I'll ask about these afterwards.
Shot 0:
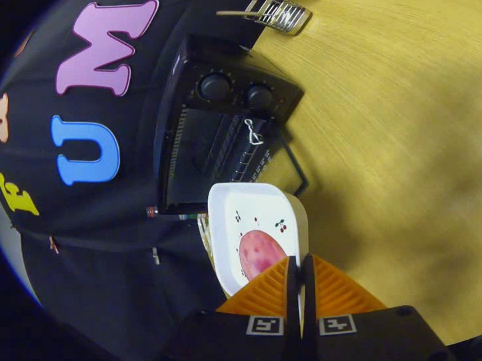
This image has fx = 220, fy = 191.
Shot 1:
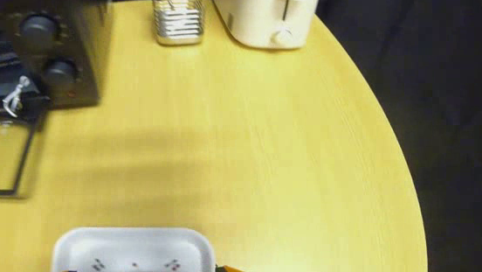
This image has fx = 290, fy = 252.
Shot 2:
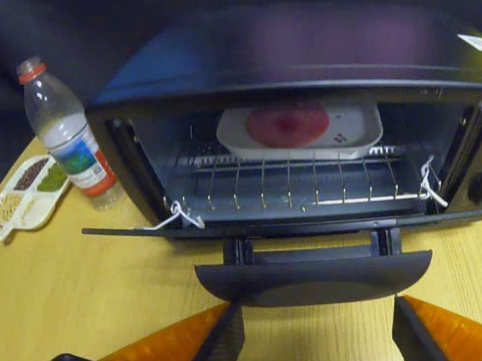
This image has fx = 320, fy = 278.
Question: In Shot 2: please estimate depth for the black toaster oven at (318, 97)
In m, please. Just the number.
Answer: 0.158

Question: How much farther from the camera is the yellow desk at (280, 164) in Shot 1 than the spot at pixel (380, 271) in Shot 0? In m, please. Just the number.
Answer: 0.118

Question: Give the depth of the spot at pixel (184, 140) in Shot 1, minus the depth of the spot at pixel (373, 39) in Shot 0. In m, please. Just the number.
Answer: 0.134

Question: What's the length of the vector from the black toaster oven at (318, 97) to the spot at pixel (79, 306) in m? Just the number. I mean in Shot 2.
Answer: 0.311

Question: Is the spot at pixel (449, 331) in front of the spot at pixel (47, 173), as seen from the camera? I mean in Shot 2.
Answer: yes

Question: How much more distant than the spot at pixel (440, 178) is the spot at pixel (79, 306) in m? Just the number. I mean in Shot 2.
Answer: 0.058

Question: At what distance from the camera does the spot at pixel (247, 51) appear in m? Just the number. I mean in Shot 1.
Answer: 0.430

